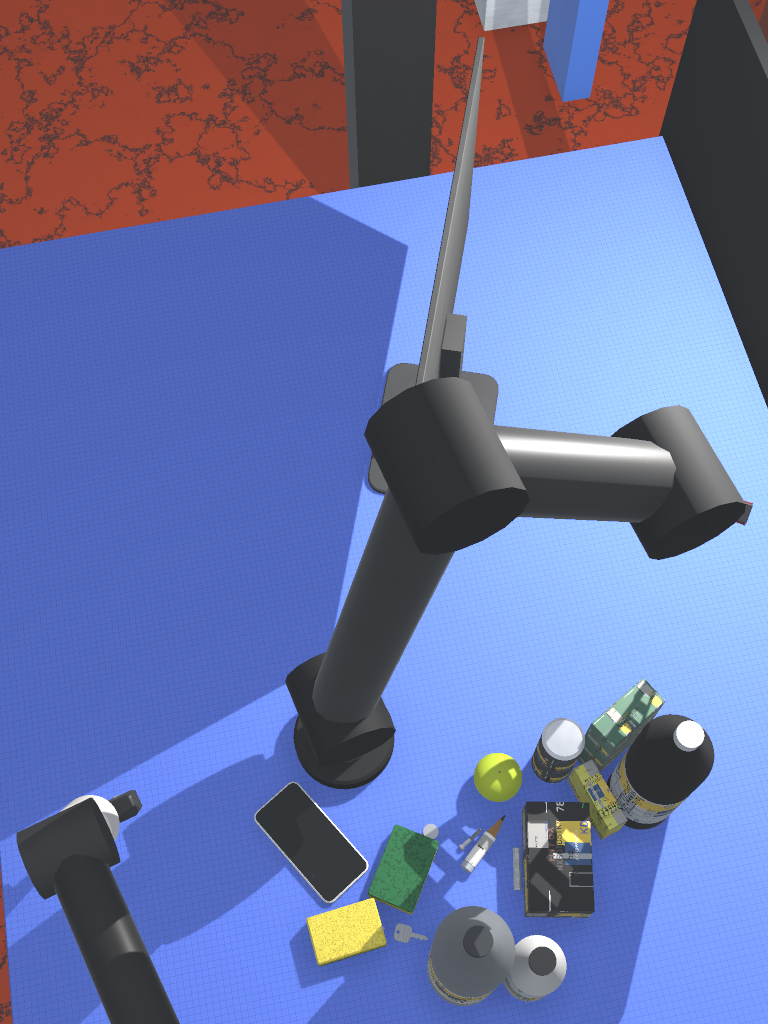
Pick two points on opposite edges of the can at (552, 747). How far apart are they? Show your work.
Actual size ≈ 5.0 cm
Edge pixels: (539, 741), (576, 760)
Size in pixels = √((576 − 539)² + (760 − 741)²) = 42 px
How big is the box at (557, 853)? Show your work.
Actual size ≈ 13.6 cm
Edge pixels: (556, 802), (559, 917)
Size in pixels = √((559 − 556)² + (917 − 802)²) = 115 px
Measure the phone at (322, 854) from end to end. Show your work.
Actual size ≈ 14.9 cm
Edge pixels: (272, 798), (350, 886)
Size in pixels = √((350 − 272)² + (886 − 798)²) = 118 px
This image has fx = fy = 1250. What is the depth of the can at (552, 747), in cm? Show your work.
Distance = focal length × actual size ÷ size in pixels = 1250 × 5.0 ÷ 42 = 148.8 cm
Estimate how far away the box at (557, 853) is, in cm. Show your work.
Distance = focal length × actual size ÷ size in pixels = 1250 × 13.6 ÷ 115 = 147.8 cm
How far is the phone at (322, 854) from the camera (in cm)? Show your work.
Distance = focal length × actual size ÷ size in pixels = 1250 × 14.9 ÷ 118 = 157.8 cm
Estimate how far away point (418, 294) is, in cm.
196.2
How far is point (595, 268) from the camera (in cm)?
198.0
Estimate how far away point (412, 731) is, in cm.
167.0
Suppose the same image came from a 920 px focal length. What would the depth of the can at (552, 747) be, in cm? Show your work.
Distance = focal length × actual size ÷ size in pixels = 920 × 5.0 ÷ 42 = 109.5 cm
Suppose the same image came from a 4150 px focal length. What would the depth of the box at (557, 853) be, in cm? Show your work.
Distance = focal length × actual size ÷ size in pixels = 4150 × 13.6 ÷ 115 = 490.8 cm
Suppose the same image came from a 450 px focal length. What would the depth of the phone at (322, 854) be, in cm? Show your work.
Distance = focal length × actual size ÷ size in pixels = 450 × 14.9 ÷ 118 = 56.8 cm
